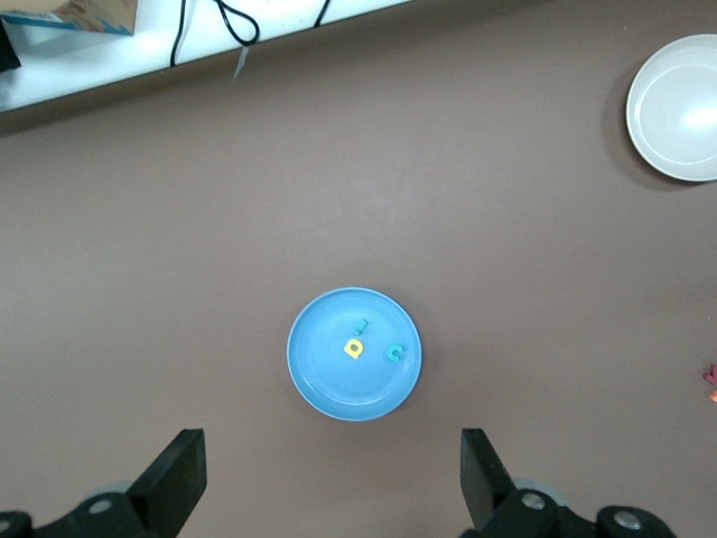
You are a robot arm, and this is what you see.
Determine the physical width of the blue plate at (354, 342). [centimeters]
19.7 centimeters.
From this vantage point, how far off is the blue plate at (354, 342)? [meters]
0.651 meters.
